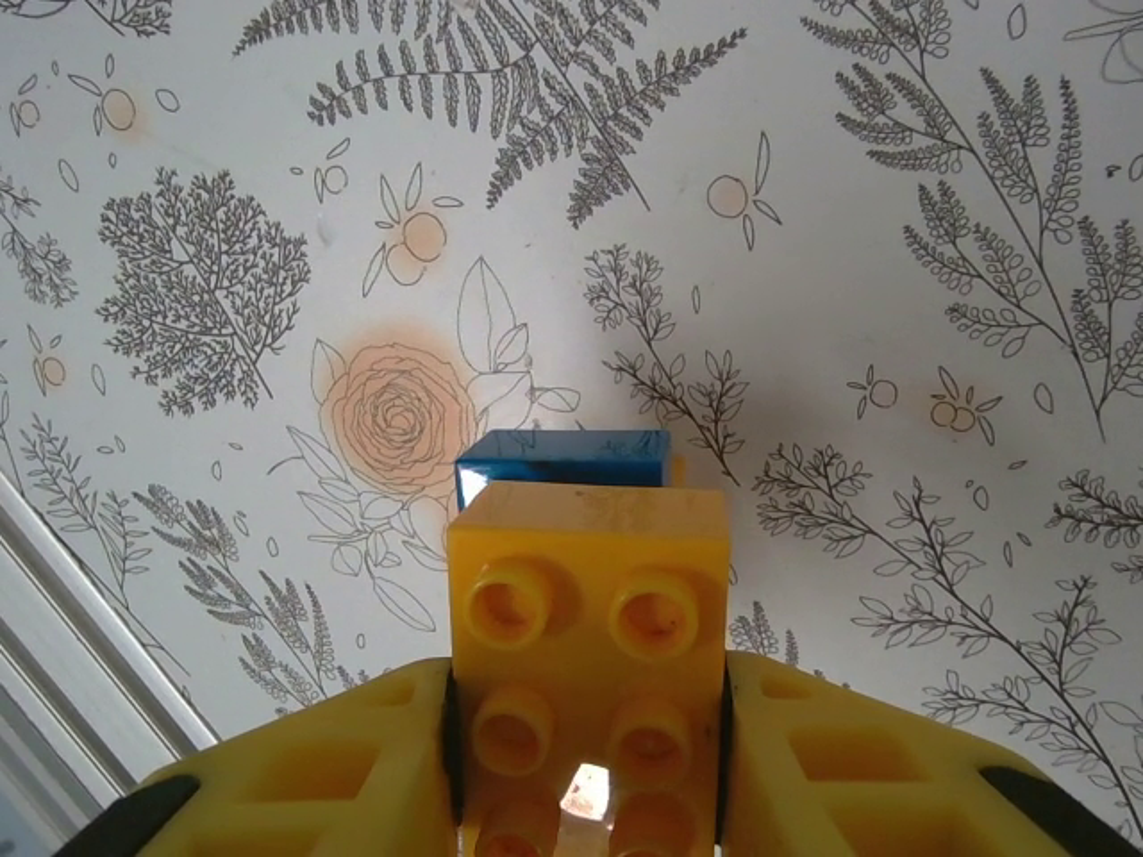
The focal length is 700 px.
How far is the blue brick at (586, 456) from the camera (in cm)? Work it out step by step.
Real size ≈ 3.5 cm
Edges: (453, 472), (670, 447)
Size in the image = √((670 − 453)² + (472 − 447)²) = 218 px
Depth = focal length × real size / size in the image = 700 × 3.5 / 218 = 11.2 cm
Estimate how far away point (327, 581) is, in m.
0.186
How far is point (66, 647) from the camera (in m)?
0.212
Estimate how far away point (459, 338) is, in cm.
16.1
